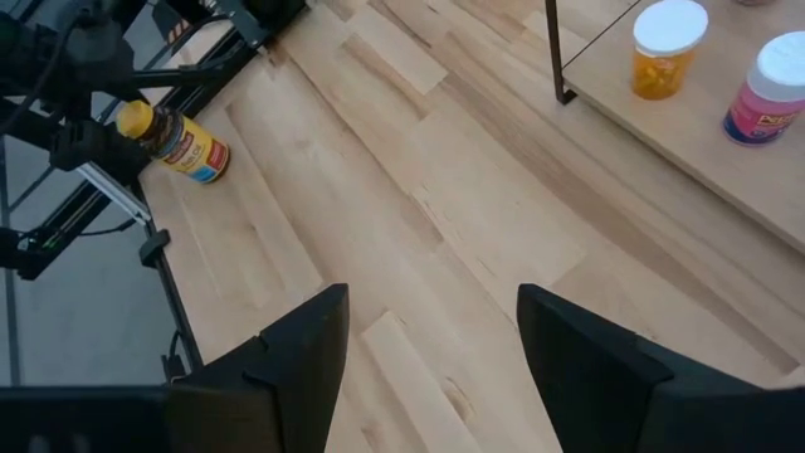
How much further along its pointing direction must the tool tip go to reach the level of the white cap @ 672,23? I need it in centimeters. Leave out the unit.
22.5
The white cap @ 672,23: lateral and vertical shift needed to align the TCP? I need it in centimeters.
18.5 right, 9.3 up
